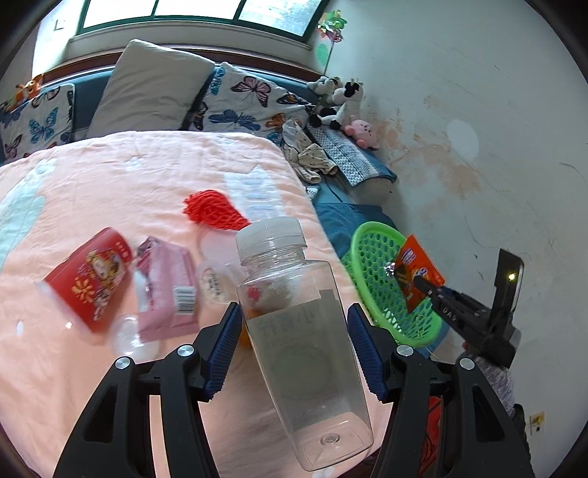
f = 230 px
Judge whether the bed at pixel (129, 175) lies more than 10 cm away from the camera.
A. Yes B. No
A.
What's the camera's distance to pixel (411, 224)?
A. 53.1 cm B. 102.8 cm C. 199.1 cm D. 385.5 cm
B.
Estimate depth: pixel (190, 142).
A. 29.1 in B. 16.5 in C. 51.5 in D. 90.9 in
B.
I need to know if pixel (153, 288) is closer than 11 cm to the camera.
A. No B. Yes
A.
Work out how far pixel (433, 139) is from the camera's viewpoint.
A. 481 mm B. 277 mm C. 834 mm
C.
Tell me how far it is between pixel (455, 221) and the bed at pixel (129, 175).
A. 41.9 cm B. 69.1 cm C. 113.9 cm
C.
